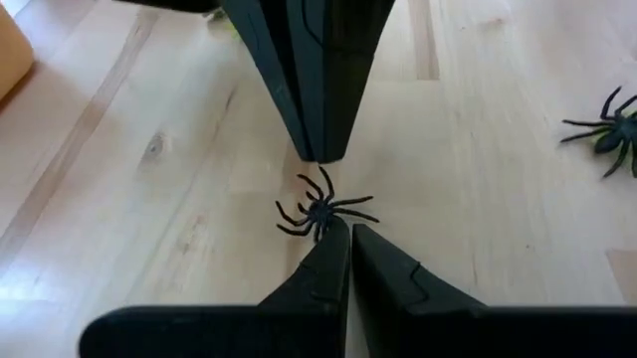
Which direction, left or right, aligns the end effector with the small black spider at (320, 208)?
Left.
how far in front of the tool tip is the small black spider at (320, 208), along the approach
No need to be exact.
Around 1 cm.
